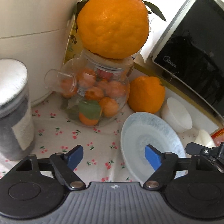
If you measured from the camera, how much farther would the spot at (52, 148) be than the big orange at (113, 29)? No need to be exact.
3 inches
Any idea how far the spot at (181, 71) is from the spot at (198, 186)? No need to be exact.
12 inches
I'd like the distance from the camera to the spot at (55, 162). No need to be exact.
3 inches
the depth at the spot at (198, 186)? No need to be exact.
2 inches
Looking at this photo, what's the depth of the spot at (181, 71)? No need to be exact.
11 inches
